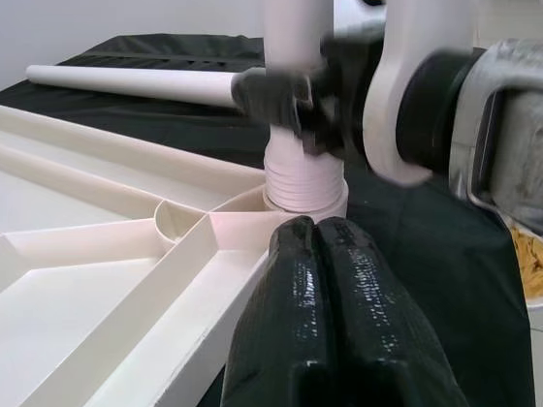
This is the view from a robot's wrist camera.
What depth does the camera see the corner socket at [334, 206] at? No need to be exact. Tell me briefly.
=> 234 mm, roughly.
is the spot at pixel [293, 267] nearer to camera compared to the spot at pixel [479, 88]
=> Yep
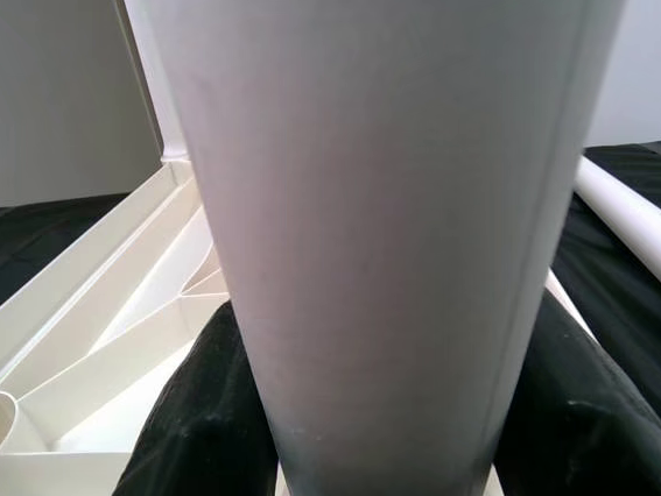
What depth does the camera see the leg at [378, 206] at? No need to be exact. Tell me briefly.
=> 50 mm, roughly.
